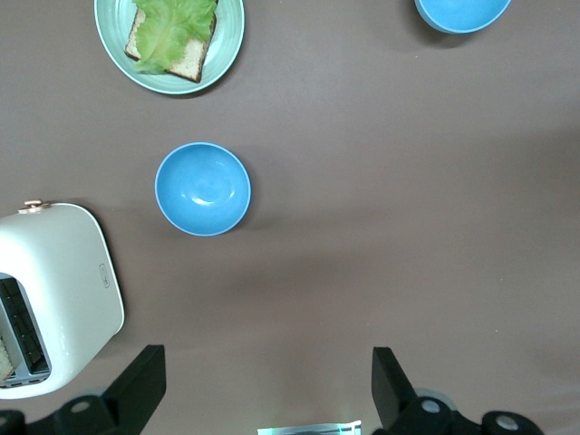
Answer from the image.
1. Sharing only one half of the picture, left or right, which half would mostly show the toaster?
Left
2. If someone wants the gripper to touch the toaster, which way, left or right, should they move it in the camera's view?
Left
